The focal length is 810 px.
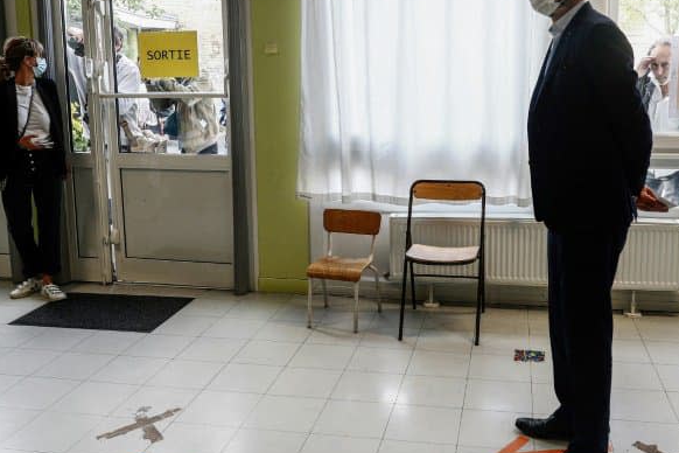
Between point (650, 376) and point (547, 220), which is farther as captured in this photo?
point (650, 376)

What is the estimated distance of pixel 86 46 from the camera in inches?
205

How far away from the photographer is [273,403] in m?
3.56

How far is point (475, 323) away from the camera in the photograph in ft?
15.0

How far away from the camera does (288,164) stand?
507 cm

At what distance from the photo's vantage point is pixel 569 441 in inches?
118

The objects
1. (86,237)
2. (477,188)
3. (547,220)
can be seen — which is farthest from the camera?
(86,237)

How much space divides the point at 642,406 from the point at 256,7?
10.2 feet

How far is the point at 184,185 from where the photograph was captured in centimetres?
529

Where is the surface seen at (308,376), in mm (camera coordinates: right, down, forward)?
(-148, 711, 3864)

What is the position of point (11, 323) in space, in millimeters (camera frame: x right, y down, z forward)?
(-1925, 571, 4707)

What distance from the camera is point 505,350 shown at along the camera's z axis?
13.7 ft

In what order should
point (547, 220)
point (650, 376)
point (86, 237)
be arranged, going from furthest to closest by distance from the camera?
point (86, 237)
point (650, 376)
point (547, 220)

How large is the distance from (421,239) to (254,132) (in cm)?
125

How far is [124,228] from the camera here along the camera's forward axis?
17.8 ft

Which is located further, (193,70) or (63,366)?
(193,70)

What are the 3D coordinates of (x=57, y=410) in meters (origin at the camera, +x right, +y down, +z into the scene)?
(-1.22, 0.80, 3.50)

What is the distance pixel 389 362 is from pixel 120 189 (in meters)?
2.36

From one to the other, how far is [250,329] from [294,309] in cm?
43

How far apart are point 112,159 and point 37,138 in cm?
51

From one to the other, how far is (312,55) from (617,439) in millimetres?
2686

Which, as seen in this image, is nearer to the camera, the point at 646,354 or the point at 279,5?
the point at 646,354

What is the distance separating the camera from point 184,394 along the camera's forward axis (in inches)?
144
